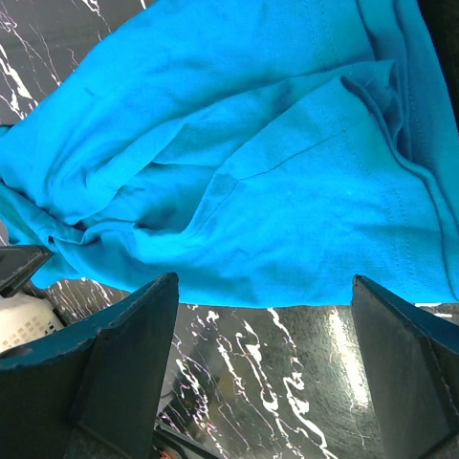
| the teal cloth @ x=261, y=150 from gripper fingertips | 0.058 m |
